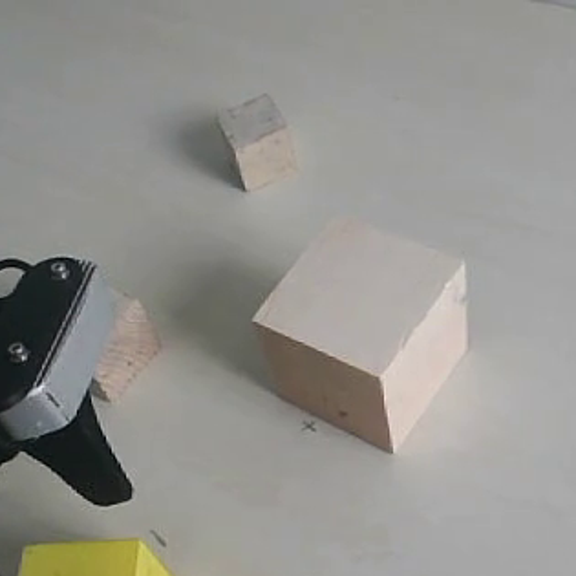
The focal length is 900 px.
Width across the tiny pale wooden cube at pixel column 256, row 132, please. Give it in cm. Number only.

3.9

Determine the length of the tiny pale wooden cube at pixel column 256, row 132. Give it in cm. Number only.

5.5

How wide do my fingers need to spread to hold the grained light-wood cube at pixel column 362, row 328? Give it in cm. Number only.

10.7

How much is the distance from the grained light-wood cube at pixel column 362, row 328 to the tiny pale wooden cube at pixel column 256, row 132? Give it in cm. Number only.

21.5

